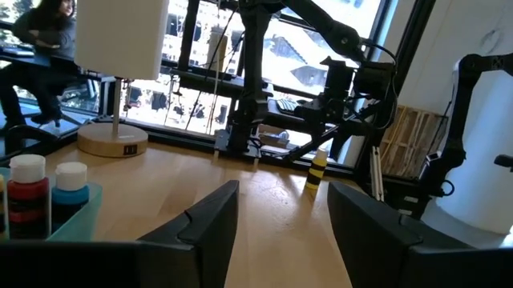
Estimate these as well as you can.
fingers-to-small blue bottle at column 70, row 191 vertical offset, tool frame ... Down 8.1 centimetres.
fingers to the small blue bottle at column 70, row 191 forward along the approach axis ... 14.0 centimetres.
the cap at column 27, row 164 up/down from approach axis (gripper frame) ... Down 5.1 centimetres.
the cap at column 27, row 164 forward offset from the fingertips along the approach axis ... 14.2 centimetres.
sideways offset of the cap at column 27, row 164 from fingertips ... Left 24.6 centimetres.
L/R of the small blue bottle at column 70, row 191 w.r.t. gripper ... Left.
